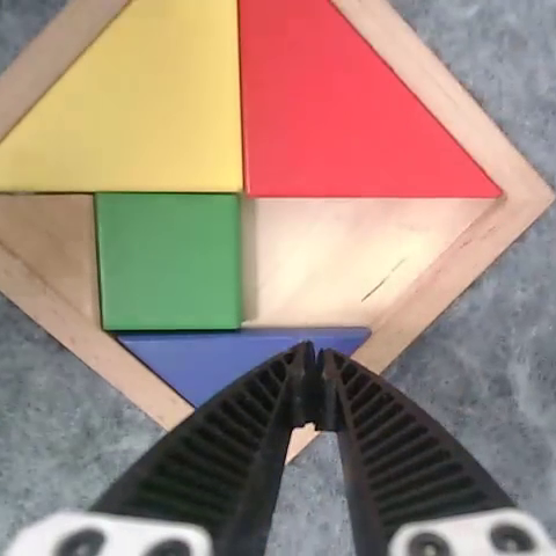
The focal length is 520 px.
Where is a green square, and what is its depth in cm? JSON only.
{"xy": [167, 261], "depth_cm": 13.8}
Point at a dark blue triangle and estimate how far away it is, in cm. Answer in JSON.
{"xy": [222, 353], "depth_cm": 14.4}
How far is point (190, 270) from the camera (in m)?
0.138
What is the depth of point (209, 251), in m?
0.138
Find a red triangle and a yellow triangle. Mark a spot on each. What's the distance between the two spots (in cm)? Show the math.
Red triangle: pixel (333, 115), depth ~ 13.5 cm
Yellow triangle: pixel (147, 115), depth ~ 13.1 cm
Difference across the image ~ 4.6 cm
Depth difference = 13.5 - 13.1 = 0.4 cm
Straight-line distance = sqrt(difference across the image**2 + depth difference**2) = sqrt(4.6**2 + 0.4**2) = 4.6 cm
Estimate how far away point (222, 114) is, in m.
0.132
